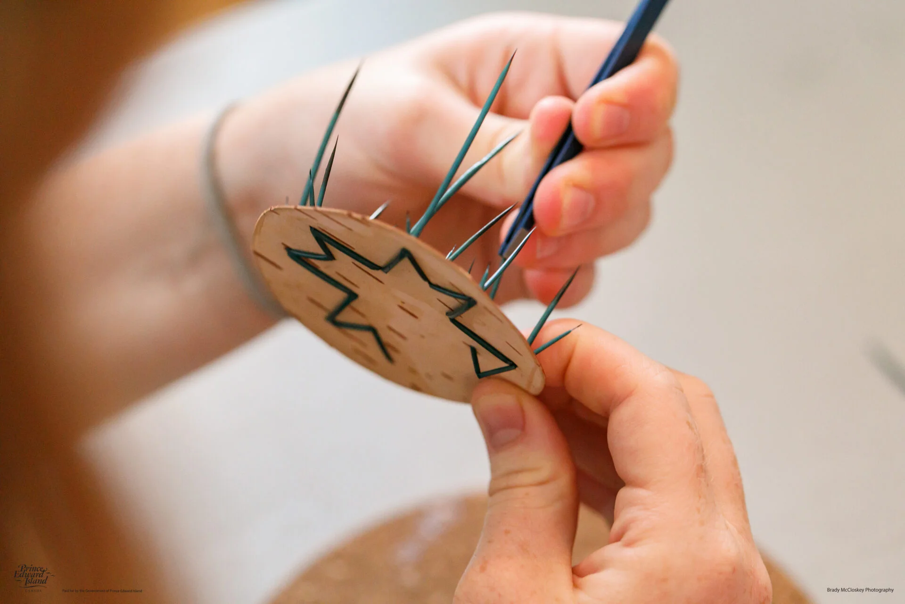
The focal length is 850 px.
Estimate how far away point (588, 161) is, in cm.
20.2
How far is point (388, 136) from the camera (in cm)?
21.9
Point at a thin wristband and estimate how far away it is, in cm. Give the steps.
Location: (228, 223)
Edges: (210, 125), (273, 315)
Size in pixels = √((273 - 210)² + (315 - 125)²) = 200 px
Real size ≈ 6.1 cm
Depth = focal length × real size / size in pixels = 850 × 6.1 / 200 = 25.9 cm
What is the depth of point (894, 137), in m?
0.31
